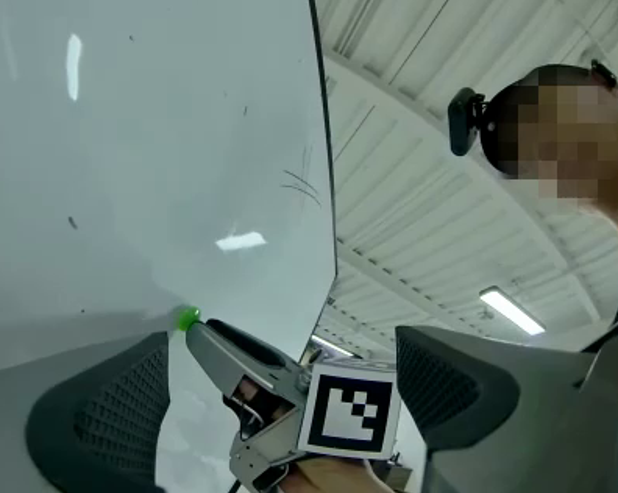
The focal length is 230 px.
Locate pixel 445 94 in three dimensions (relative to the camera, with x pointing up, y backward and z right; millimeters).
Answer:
(942, -1212, 893)

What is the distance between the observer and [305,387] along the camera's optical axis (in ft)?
0.570

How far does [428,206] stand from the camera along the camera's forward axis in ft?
6.418

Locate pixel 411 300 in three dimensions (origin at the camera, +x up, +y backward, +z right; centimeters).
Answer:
(-73.3, -303.9, 136.0)

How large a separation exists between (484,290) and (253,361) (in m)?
2.443

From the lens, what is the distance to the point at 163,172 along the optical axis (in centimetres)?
16.8

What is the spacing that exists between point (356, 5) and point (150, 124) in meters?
1.594

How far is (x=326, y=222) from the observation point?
666 millimetres

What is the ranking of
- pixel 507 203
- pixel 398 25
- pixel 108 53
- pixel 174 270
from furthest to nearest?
pixel 507 203
pixel 398 25
pixel 174 270
pixel 108 53

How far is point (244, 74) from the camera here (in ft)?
0.709

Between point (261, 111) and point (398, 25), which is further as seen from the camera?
point (398, 25)

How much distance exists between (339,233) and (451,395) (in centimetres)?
270.3

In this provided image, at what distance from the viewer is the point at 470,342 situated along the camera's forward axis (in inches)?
3.47

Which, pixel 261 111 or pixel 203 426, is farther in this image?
pixel 203 426

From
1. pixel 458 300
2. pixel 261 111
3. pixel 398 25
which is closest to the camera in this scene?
pixel 261 111

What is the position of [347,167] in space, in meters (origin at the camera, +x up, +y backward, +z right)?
(0.687, -1.981, 0.343)

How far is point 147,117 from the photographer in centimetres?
13.9

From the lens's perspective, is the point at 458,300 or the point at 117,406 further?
the point at 458,300

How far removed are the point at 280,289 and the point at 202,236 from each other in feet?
0.859

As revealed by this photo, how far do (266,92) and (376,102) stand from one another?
133.7 centimetres

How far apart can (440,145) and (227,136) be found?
1572mm

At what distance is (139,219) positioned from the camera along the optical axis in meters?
0.160

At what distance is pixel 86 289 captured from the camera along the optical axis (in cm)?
13.0
